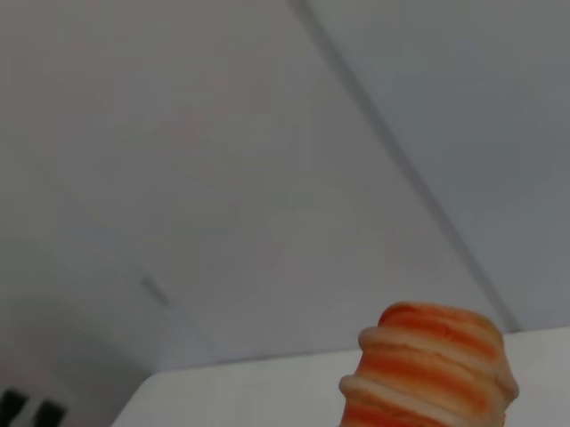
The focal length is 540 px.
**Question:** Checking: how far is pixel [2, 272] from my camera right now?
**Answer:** 76.7 cm

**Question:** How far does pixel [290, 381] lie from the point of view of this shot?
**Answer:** 60.6 cm

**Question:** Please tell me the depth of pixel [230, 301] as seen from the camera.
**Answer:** 61.0 cm

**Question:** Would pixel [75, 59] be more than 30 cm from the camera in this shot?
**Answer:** yes

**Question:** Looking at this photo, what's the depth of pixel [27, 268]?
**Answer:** 73.1 cm

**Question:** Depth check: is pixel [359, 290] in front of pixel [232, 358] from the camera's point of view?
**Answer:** yes

